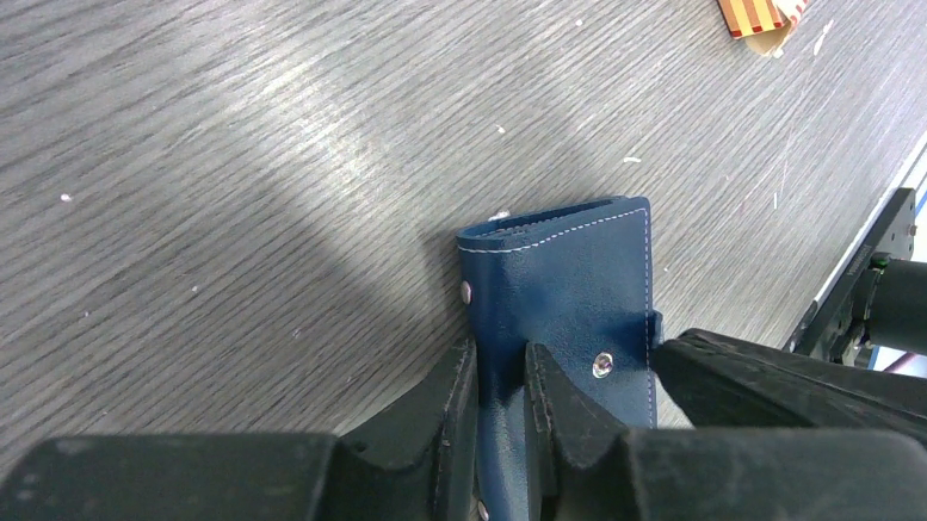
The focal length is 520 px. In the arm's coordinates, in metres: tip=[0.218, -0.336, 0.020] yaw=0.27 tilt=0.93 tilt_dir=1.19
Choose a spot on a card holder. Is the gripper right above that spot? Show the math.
Card holder: pixel (556, 265)
Where the gripper would land: (494, 350)
Gap right in the picture ≈ 0.013 m
Gap up in the picture ≈ 0.024 m
Picture right, in the arm's axes = (cos(yaw), sin(yaw)) = (cos(0.27), sin(0.27)) = (0.964, 0.267)
Picture up, in the arm's axes = (-sin(yaw), cos(yaw)) = (-0.267, 0.964)
Move = gap right * picture right + gap up * picture up = 0.013 * (0.964, 0.267) + 0.024 * (-0.267, 0.964) = (0.006, 0.027) m
New position = tip + move = (0.218, -0.336) + (0.006, 0.027) = (0.224, -0.309) m
Distance to move = sqrt(0.006^2 + 0.027^2) = 0.028 m
Lined up (within 0.02 m)? 0.028 >= 0.02, so no
